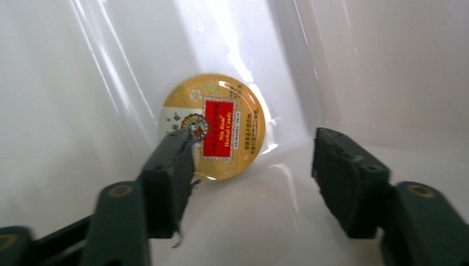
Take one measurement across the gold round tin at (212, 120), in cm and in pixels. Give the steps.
Real size ≈ 6.6 cm
Edge pixels: (182, 82), (248, 165)
Apparent size = sqrt((248 - 182)^2 + (165 - 82)^2) = 106 px
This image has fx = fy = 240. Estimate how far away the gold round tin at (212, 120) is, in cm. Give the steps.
Depth = focal length * real size / apparent size = 240 * 6.6 / 106 = 14.9 cm
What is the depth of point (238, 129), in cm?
15.0
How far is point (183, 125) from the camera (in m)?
0.146
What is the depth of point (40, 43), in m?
0.157
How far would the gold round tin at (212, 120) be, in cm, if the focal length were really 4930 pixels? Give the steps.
Depth = focal length * real size / apparent size = 4930 * 6.6 / 106 = 307.0 cm
